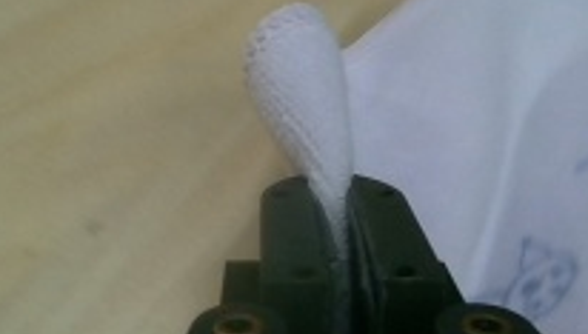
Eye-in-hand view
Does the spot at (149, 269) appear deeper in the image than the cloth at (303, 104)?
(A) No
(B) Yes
B
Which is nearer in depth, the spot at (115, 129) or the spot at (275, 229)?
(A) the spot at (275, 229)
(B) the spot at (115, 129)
A
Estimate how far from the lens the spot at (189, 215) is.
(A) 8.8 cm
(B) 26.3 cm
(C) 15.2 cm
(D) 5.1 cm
C
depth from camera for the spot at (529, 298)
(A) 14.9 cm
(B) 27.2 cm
A
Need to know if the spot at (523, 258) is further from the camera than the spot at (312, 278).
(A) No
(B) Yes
B
